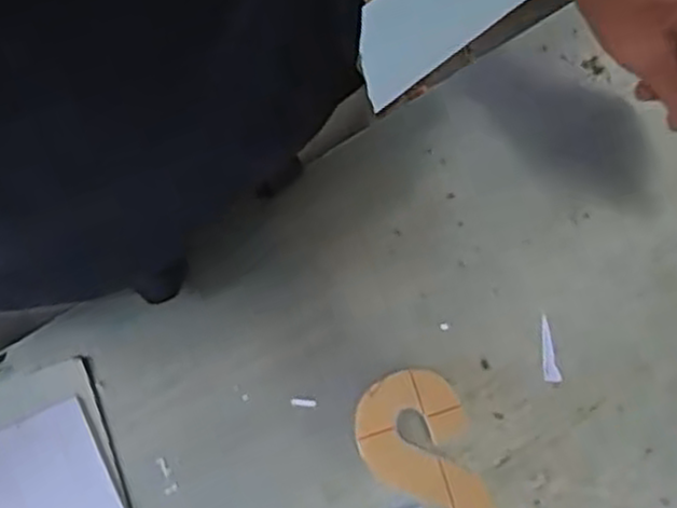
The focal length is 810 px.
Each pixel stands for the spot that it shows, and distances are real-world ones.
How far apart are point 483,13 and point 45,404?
109.1cm

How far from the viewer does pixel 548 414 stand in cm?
48.9

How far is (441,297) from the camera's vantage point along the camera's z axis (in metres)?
0.511

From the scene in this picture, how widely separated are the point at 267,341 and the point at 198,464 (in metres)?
0.084

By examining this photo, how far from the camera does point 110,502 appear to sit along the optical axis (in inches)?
19.18

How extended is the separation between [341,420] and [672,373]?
0.207 m

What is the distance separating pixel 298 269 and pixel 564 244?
0.562ft

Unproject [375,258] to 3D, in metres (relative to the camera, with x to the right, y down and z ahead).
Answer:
(0.025, 0.003, 0.522)

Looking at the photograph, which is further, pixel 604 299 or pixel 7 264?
pixel 604 299

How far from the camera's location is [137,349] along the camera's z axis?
511 mm

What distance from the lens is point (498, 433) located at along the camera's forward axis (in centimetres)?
48.9

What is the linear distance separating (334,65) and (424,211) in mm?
148

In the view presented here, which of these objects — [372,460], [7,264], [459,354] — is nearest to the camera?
[7,264]

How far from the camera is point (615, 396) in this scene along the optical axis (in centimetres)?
48.9

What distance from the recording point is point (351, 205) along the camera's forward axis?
1.744ft

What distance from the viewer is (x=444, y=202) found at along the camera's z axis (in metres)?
0.521

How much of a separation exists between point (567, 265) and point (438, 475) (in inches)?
6.12

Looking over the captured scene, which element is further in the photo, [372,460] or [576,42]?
[576,42]

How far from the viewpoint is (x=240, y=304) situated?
1.695 feet

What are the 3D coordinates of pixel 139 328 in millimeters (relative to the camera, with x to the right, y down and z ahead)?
(-123, 46, 513)

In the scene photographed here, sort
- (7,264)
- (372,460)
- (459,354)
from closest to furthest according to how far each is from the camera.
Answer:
(7,264) → (372,460) → (459,354)

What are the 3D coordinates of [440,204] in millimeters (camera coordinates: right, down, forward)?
(67, -32, 522)

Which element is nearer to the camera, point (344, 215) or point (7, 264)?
point (7, 264)
